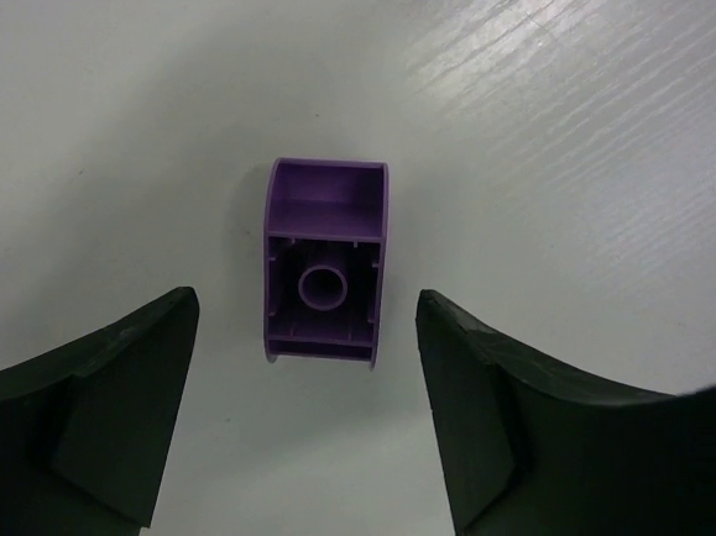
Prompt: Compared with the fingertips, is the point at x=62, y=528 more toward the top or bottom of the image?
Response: bottom

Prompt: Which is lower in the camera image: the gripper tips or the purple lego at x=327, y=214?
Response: the gripper tips

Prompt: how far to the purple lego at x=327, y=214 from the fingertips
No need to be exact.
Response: 3 cm

